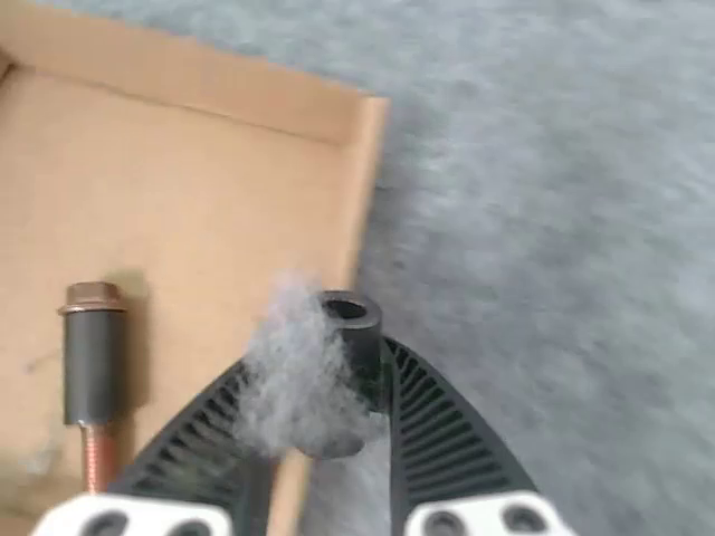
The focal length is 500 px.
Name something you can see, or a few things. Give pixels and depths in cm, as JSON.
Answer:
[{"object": "sleeve", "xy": [355, 336], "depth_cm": 11.1}]

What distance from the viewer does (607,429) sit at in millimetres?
174

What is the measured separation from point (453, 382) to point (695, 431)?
8.6 cm

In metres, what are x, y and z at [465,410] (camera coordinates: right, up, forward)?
(0.019, -0.028, 0.100)

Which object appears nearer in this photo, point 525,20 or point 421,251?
point 421,251

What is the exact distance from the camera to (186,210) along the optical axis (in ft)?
0.617

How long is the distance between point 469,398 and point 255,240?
0.096 m

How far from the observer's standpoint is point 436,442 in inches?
3.76

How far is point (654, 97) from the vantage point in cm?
21.3

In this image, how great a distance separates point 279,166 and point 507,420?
0.124m

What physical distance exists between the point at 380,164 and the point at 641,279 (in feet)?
0.356

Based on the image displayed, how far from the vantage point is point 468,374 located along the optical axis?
6.97 inches

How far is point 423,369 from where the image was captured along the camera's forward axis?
114mm

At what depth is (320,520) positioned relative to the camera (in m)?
0.163

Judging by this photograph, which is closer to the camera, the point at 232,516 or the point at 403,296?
the point at 232,516

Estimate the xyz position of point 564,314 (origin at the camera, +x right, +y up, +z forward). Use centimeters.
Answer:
(7.2, -1.7, 18.5)

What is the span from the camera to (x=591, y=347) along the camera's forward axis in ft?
0.598

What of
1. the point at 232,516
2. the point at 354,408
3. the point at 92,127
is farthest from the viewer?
the point at 92,127
